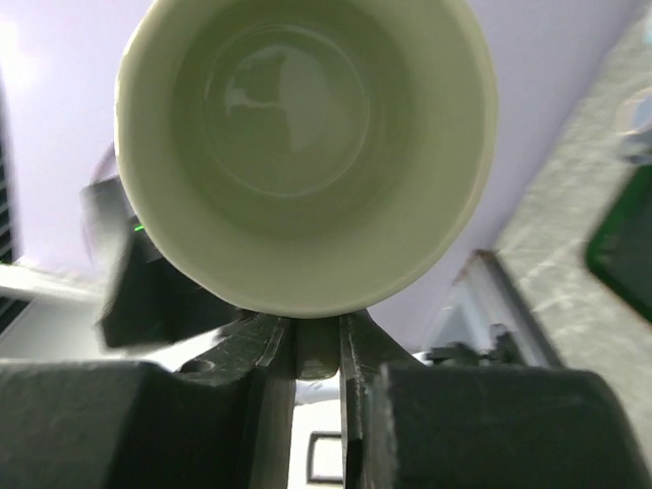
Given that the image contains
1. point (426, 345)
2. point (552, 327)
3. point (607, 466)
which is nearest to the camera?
point (607, 466)

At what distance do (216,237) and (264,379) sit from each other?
0.178 ft

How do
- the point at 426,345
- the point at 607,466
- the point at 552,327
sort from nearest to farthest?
the point at 607,466 → the point at 552,327 → the point at 426,345

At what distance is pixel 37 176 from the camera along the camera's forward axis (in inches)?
27.78

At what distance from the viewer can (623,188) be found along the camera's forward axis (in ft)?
1.544

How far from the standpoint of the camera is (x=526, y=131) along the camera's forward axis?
0.646 metres

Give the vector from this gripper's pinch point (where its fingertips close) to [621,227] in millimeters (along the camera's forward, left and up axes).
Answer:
(319, -346, 36)

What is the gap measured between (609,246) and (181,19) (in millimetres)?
535

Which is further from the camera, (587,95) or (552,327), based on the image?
(587,95)

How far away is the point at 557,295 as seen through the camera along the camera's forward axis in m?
0.548

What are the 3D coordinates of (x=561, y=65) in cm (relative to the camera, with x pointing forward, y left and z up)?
(59.2, -34.1, 26.4)

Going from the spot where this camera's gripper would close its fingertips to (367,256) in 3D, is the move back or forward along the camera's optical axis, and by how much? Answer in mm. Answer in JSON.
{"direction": "back", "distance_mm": 33}

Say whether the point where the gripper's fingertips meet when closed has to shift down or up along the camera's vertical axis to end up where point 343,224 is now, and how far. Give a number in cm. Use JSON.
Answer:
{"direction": "up", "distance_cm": 2.4}

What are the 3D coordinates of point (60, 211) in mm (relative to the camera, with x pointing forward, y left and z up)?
(741, 511, 58)

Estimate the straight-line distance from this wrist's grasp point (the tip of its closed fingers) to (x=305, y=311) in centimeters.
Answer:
4.5

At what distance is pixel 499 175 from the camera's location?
68.9 centimetres

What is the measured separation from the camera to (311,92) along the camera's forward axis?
0.137m

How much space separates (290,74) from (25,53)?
2.243 feet

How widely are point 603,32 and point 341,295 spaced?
0.680m

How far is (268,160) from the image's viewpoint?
0.467 feet

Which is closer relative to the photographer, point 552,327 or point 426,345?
point 552,327

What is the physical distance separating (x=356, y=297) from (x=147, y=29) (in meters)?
0.081

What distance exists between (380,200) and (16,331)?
9.404 feet

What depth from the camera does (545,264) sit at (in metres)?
0.588

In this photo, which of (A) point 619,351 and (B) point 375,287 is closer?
(B) point 375,287

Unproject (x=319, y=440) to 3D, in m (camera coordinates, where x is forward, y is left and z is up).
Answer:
(1.523, 0.055, -0.758)

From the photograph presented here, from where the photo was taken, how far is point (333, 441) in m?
1.517
